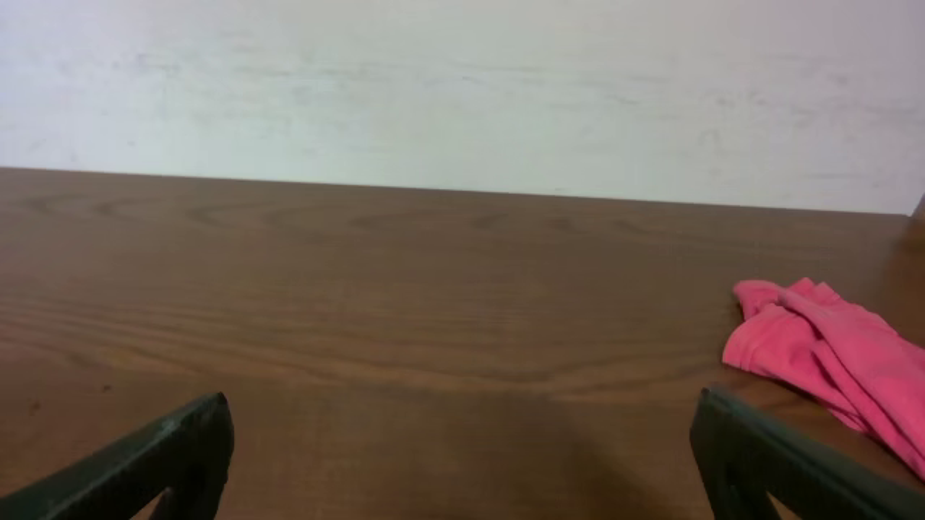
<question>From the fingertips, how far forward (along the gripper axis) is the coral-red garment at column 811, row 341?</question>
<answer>21.2 cm</answer>
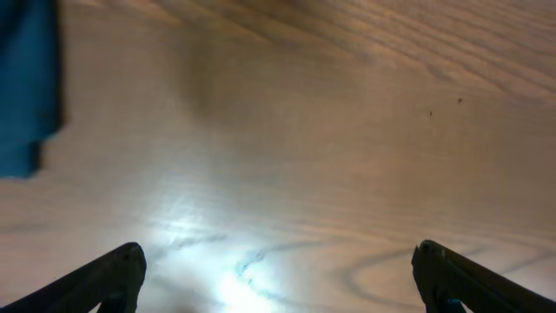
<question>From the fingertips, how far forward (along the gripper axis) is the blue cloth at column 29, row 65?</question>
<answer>14.4 cm</answer>
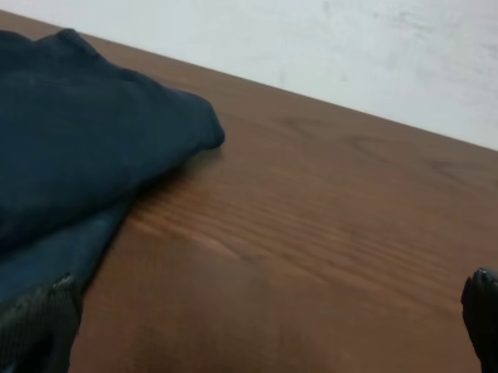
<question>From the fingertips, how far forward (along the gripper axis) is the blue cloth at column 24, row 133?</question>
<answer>15.2 cm</answer>
